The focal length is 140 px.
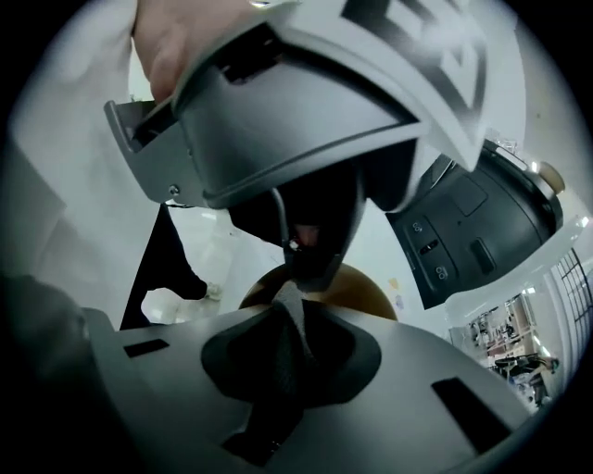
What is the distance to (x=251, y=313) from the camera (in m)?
0.064

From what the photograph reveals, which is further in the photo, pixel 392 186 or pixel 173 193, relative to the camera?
pixel 173 193

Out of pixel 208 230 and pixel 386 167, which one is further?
pixel 208 230

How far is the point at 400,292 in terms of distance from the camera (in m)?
0.317

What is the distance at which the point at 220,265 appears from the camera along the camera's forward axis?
2.969 feet

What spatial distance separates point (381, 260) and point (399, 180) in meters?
0.418

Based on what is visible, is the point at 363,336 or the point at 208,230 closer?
the point at 363,336

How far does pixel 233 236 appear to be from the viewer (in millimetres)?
1050

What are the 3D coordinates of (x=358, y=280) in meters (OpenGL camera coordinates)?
(0.054, -0.040, -0.113)

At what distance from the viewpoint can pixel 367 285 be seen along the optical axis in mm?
110

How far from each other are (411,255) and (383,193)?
2.205ft

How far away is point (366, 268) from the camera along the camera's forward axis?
1.190ft

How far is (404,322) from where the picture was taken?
0.257m

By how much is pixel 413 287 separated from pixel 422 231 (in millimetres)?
314

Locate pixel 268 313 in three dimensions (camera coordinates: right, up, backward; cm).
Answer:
(-1.4, -4.1, -6.6)

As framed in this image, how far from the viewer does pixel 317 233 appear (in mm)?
77

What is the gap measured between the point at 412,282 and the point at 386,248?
5.27 inches

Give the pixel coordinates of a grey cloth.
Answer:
[292,310]
